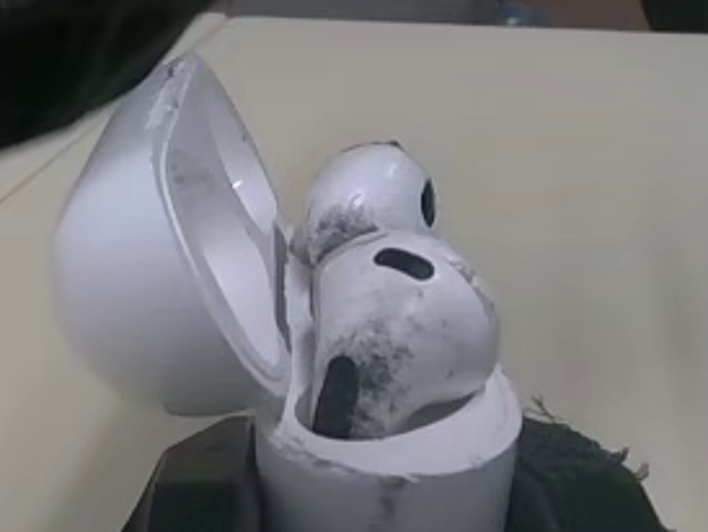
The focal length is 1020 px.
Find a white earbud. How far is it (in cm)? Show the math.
Position in the image: (404, 313)
Opposite edges: (316, 335), (497, 335)
Size in the image = 497 - 316 = 181 px
Real size ≈ 1.4 cm
Depth = focal length * real size / size in the image = 1020 * 1.4 / 181 = 7.9 cm
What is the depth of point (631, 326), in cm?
31.8
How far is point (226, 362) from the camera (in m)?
0.077
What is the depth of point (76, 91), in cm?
9.5
